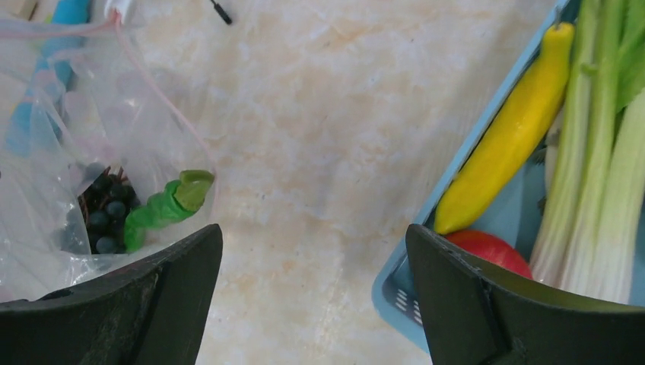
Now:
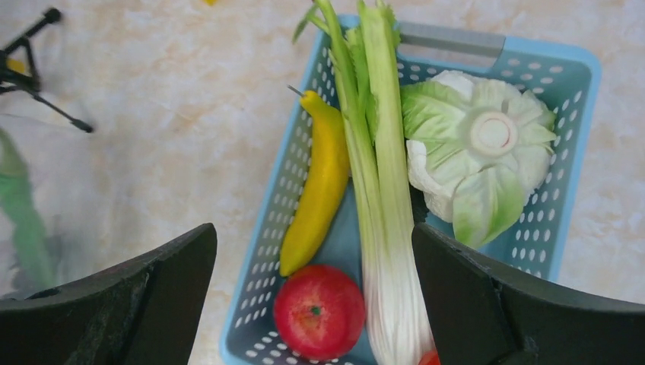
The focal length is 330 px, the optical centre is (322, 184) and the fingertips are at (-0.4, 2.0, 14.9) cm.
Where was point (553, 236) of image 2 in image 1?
out of view
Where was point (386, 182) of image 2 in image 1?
[625, 159]
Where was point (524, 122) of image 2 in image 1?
out of view
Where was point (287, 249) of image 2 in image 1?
[449, 206]
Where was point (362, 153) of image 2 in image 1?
[603, 117]
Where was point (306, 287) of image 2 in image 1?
[487, 253]
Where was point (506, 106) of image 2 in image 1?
out of view
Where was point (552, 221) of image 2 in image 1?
out of view
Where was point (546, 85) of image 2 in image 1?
out of view
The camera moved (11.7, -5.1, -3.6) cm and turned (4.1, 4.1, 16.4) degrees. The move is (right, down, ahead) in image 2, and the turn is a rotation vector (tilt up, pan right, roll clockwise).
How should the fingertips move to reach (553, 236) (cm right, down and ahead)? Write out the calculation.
Same point in image 1: out of view, so can't triangulate
Depth ≈ 21.8 cm
Right of the camera = (x - centre x) · depth / focal length = (553 - 322) · 21.8 / 330 = 15.3 cm
Down from the camera = (y - centre y) · depth / focal length = (236 - 184) · 21.8 / 330 = 3.4 cm
Offset = (right, down, depth) - fingertips = (15.3, 3.4, 21.8) - (-0.4, 2.0, 14.9) = (15.7, 1.4, 6.9) cm
If I closed now, would that point be between the fingertips? no
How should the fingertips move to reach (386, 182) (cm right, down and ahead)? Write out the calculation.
Same point in image 1: (625, 159)
Lens distortion: small
Corrected for the turn = (625, 159) rotated by (-4.1, -4.1, -16.4) degrees = (567, 108)
Shift in x = 567 - 386 = 181 px
Pixels from centre = 567 - 322 = 245 px
Depth = (focal length · move right - pixels from centre · move ahead) / shift = (330 · 11.7 - 245 · (-3.6)) / 181 = (3861 - (-882)) / 181 = 4743 / 181 = 26.2 cm
Right of the camera = (x - centre x) · depth / focal length = (386 - 322) · 26.2 / 330 = 5.1 cm
Down from the camera = (y - centre y) · depth / focal length = (182 - 184) · 26.2 / 330 = -0.2 cm
Offset = (right, down, depth) - fingertips = (5.1, -0.2, 26.2) - (-0.4, 2.0, 14.9) = (5.5, -2.2, 11.3) cm
If I closed now, would that point be between the fingertips? no
